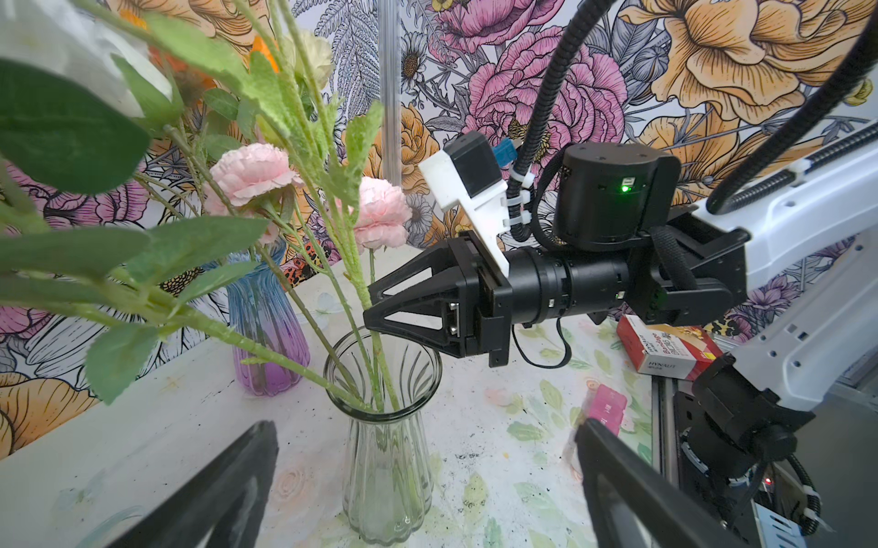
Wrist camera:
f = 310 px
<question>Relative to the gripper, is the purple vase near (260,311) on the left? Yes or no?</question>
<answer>yes</answer>
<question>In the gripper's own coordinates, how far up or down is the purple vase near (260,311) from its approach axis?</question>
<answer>15.3cm down</answer>
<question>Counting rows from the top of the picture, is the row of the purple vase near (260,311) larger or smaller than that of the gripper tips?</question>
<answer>smaller</answer>
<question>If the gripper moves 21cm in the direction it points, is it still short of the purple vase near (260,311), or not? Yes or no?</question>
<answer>yes</answer>
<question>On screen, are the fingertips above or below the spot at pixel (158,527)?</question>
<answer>above</answer>
